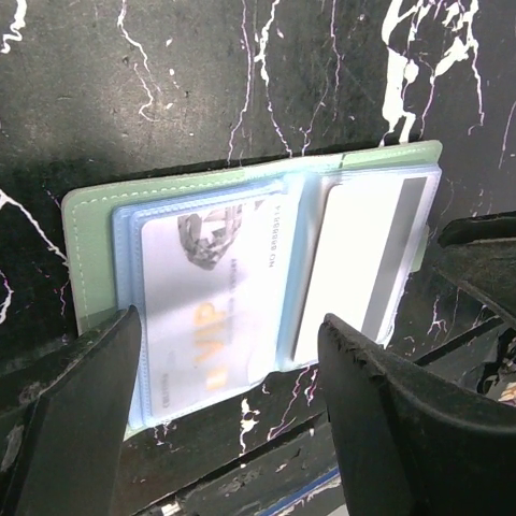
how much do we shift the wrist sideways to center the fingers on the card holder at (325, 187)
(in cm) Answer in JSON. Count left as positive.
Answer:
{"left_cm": -3.7}
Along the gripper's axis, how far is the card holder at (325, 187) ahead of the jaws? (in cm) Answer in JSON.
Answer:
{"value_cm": 4.9}
